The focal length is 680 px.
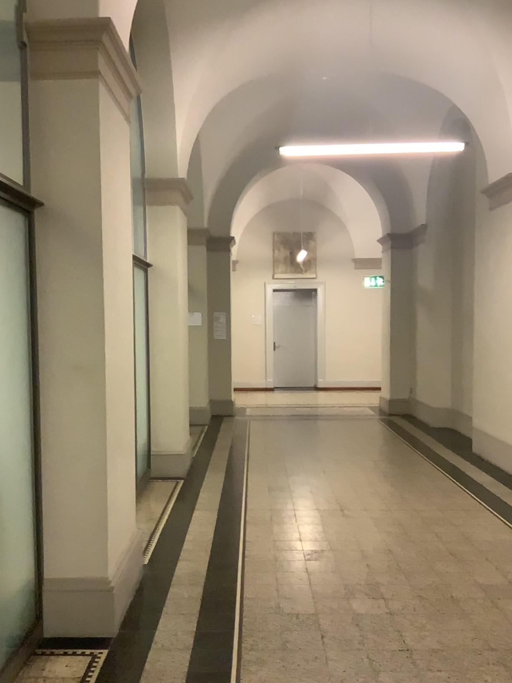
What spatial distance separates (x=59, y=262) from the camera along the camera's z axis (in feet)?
11.1

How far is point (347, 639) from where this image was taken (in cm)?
328

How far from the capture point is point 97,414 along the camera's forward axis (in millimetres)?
3483

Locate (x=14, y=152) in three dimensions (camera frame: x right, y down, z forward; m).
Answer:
(-1.22, -0.95, 3.40)

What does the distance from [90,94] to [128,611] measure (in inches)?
107

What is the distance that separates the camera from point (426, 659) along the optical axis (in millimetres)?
3099

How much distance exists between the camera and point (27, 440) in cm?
347

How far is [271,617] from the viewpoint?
3.53 m

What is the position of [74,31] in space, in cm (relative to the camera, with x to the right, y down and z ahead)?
(-88, -150, 330)

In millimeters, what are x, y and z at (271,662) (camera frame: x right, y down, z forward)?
(70, 1470, 3072)

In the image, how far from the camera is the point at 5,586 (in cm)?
310

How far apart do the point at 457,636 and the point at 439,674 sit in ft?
1.32

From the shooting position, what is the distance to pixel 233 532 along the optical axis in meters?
4.95

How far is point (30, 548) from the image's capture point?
341 cm

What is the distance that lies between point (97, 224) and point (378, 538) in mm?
2905

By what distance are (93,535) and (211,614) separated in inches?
30.1

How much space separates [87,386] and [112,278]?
0.59m
